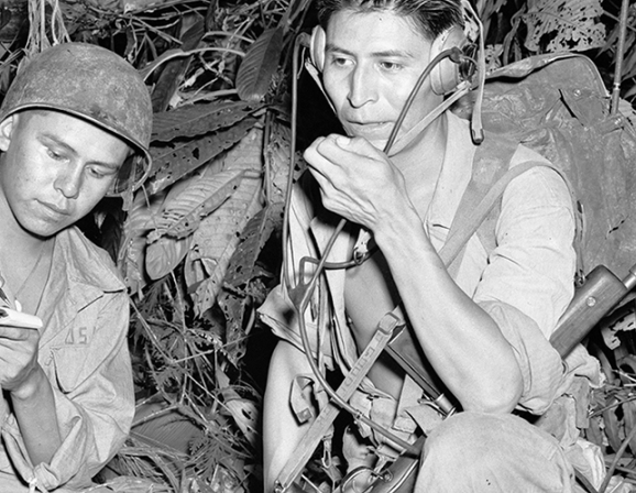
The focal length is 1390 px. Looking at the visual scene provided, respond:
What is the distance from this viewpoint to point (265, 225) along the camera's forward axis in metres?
3.94

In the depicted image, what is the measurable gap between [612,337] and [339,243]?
3.39 feet

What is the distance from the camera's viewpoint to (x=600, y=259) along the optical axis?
320cm

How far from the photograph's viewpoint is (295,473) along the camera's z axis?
3.02 metres

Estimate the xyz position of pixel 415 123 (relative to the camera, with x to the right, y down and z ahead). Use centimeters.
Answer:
(20, -25, 293)

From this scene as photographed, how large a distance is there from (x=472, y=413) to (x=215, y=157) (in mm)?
1540

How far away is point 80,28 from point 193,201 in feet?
2.30

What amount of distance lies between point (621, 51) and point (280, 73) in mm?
996

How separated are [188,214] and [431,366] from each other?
1.29 metres

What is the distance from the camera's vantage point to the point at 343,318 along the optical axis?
121 inches

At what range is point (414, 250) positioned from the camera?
8.68 feet

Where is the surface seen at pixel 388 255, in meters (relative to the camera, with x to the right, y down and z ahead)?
(0.13, 0.02, 2.65)

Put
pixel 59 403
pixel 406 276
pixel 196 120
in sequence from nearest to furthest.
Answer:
pixel 406 276
pixel 59 403
pixel 196 120

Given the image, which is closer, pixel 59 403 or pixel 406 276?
pixel 406 276

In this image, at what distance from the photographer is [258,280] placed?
13.4 feet

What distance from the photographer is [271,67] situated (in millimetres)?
3992

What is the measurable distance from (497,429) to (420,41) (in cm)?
82

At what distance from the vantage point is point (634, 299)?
133 inches

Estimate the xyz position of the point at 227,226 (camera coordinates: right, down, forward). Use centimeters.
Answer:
(-26, -6, 397)

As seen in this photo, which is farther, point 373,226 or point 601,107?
point 601,107

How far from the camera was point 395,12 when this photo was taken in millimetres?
2908

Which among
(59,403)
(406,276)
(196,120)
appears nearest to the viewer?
(406,276)

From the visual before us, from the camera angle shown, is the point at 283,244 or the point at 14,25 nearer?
the point at 283,244
